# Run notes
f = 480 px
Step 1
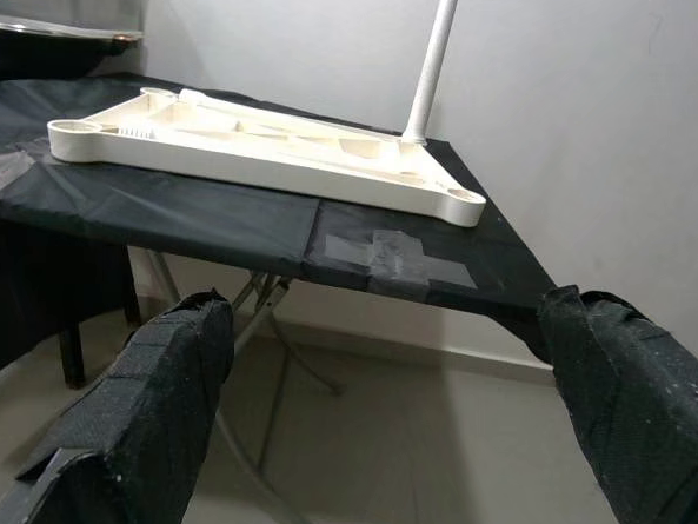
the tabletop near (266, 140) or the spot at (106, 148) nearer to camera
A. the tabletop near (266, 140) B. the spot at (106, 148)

B

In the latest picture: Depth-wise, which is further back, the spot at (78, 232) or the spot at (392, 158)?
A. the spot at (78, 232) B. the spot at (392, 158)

B

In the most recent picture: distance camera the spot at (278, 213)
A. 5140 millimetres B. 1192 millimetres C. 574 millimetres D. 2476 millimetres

C

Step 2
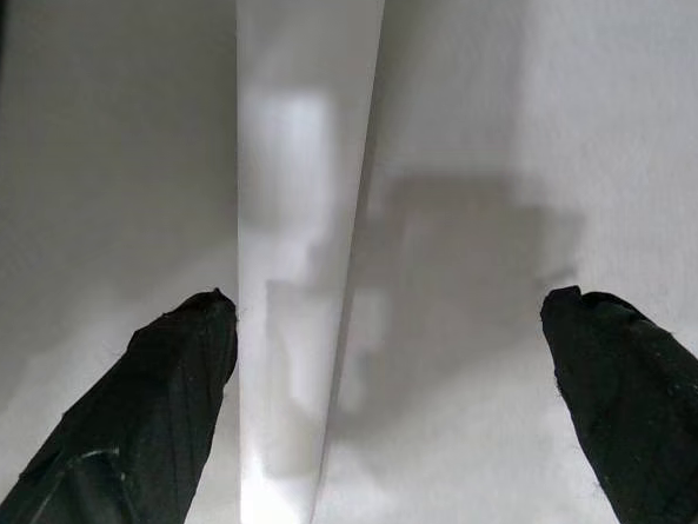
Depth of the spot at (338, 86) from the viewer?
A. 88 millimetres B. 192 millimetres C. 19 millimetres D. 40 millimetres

A

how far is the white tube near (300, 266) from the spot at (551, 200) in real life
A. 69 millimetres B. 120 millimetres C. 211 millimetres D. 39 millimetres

A

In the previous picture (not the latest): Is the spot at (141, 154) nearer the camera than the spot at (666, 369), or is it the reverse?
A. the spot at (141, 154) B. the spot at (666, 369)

B

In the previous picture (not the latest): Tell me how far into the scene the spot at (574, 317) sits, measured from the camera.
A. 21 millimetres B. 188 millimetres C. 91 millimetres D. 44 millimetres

C

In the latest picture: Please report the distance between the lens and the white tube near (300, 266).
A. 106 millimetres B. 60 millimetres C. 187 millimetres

A

